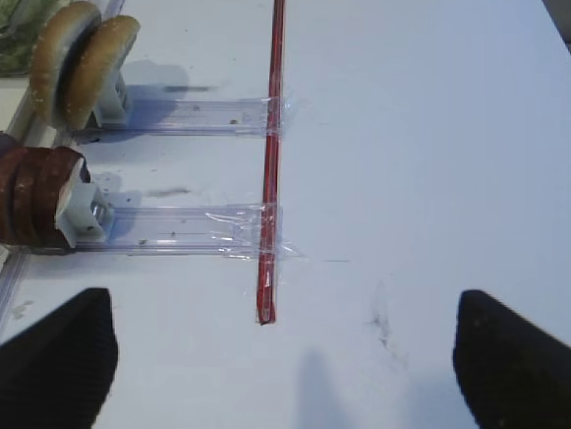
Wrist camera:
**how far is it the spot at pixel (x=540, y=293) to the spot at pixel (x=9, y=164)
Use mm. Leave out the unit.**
309

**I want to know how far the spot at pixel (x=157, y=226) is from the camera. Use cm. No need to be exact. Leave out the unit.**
32

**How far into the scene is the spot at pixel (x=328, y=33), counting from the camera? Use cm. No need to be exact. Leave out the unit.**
42

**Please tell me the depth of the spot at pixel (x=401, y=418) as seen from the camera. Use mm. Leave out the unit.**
250

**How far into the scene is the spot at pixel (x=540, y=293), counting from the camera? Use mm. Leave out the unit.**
284

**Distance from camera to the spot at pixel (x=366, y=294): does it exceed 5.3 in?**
Yes

